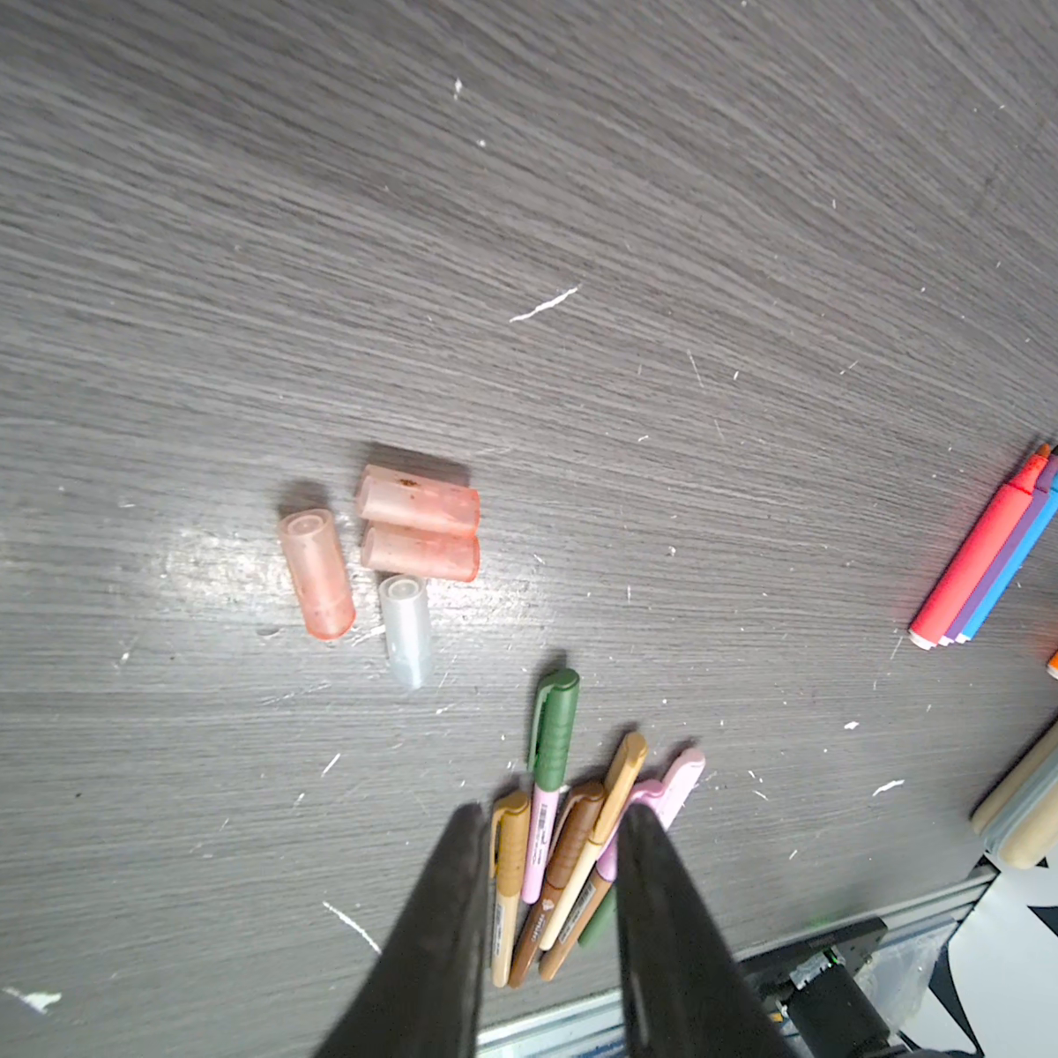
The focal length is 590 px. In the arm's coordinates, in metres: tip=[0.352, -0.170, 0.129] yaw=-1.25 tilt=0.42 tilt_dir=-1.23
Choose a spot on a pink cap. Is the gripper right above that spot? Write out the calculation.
Pink cap: pixel (312, 553)
Spot straight below the gripper: (399, 532)
Error right in the picture ~ -0.025 m
Error up in the picture ~ 0.000 m
Picture right, in the arm's axes = (cos(yaw), sin(yaw)) = (cos(-1.25), sin(-1.25)) = (0.315, -0.949)
Picture up, in the arm's axes = (-sin(yaw), cos(yaw)) = (0.949, 0.315)
Move = error right * picture right + error up * picture up = -0.025 * (0.315, -0.949) + 0.000 * (0.949, 0.315) = (-0.008, 0.024) m
Goal = tip + move = (0.352, -0.170) + (-0.008, 0.024) = (0.344, -0.146) m
Length of the move = sqrt((-0.008)**2 + 0.024**2) = 0.025 m
Lined up (within 0.02 m)? 0.025 >= 0.02, so no
